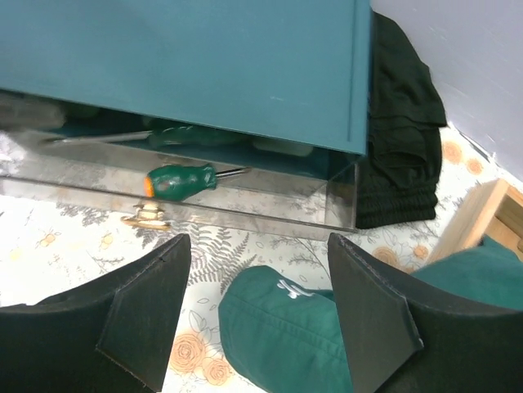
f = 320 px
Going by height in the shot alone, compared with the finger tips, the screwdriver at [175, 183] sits higher.
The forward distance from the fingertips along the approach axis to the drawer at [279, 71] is 17.2 cm.
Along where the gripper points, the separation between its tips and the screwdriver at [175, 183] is 10.2 cm.
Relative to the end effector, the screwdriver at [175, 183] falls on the left.
